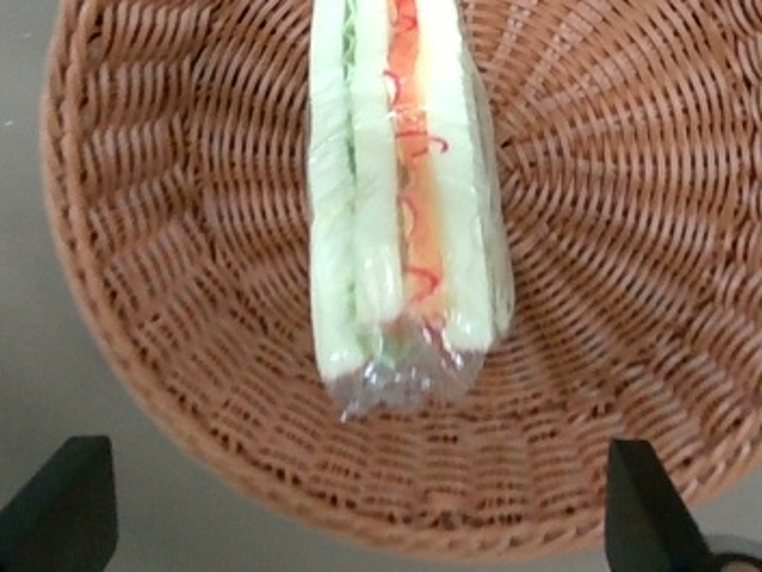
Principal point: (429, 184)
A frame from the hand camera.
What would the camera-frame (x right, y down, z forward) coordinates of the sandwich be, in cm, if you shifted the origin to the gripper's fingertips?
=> [0.5, -5.8, 7.5]
